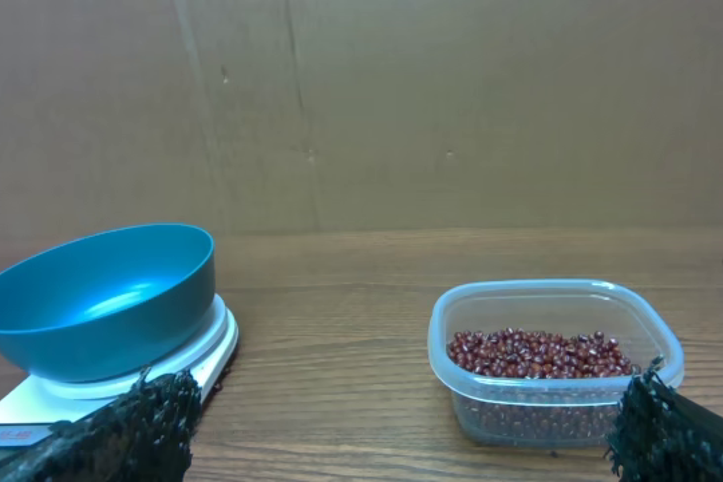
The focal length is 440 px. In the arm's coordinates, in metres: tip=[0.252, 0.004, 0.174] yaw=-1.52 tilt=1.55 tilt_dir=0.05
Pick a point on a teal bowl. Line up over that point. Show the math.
Teal bowl: pixel (105, 287)
Spot straight below the gripper: below the picture
Error right in the picture ≈ -0.297 m
Error up in the picture ≈ 0.272 m
Picture right, in the arm's axes = (cos(yaw), sin(yaw)) = (cos(-1.52), sin(-1.52)) = (0.051, -0.999)
Picture up, in the arm's axes = (-sin(yaw), cos(yaw)) = (0.999, 0.051)
Move = error right * picture right + error up * picture up = -0.297 * (0.051, -0.999) + 0.272 * (0.999, 0.051) = (0.257, 0.311) m
New position = tip + move = (0.252, 0.004) + (0.257, 0.311) = (0.509, 0.315) m
Distance to move = sqrt(0.257^2 + 0.311^2) = 0.403 m
Lined up before the move (within 0.02 m)? 0.403 >= 0.02, so no
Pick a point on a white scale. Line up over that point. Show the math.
White scale: pixel (43, 402)
Spot straight below the gripper: below the picture
Error right in the picture ≈ -0.286 m
Error up in the picture ≈ 0.166 m
Picture right, in the arm's axes = (cos(yaw), sin(yaw)) = (cos(-1.52), sin(-1.52)) = (0.051, -0.999)
Picture up, in the arm's axes = (-sin(yaw), cos(yaw)) = (0.999, 0.051)
Move = error right * picture right + error up * picture up = -0.286 * (0.051, -0.999) + 0.166 * (0.999, 0.051) = (0.151, 0.294) m
New position = tip + move = (0.252, 0.004) + (0.151, 0.294) = (0.403, 0.298) m
Distance to move = sqrt(0.151^2 + 0.294^2) = 0.331 m
Lined up before the move (within 0.02 m)? 0.331 >= 0.02, so no
